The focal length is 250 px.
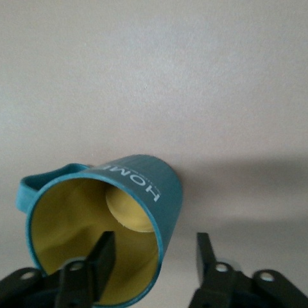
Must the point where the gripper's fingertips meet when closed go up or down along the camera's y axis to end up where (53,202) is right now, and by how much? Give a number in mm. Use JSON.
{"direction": "up", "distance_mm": 27}

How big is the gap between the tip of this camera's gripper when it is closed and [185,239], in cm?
7.0

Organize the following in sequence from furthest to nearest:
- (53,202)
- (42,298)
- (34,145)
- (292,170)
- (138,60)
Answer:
(34,145) > (138,60) > (292,170) > (53,202) > (42,298)

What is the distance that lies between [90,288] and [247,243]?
0.16 metres

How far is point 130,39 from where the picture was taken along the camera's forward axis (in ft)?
0.71

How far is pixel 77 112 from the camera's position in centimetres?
23.8

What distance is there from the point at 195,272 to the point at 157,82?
0.18 meters

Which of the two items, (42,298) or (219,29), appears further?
(219,29)

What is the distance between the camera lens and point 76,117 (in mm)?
239

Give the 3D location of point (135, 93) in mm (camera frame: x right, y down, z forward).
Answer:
(-16, -53, 221)

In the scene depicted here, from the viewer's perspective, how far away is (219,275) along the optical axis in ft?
0.35

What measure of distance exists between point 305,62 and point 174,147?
124 millimetres

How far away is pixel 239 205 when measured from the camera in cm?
21.1

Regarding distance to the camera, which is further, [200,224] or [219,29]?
[200,224]

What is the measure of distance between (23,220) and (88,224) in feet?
0.35

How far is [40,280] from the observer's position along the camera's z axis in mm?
111

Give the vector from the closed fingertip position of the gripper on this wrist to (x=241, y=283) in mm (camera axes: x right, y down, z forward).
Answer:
(37, -3, -57)

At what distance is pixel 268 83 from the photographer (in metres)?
0.19

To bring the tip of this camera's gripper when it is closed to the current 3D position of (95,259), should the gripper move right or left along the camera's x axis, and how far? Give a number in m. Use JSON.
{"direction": "left", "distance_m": 0.031}

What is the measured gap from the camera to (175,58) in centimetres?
20.8

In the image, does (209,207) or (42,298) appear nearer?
(42,298)

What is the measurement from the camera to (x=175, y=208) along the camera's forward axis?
18.9cm

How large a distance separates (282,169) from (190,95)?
0.10 m

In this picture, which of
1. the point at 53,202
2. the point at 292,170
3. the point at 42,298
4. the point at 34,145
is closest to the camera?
the point at 42,298

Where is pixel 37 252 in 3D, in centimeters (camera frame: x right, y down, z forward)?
(-7.3, 6.2, 16.1)

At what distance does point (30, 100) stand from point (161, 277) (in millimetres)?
213

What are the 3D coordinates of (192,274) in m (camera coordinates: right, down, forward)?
(0.036, 0.113, 0.229)
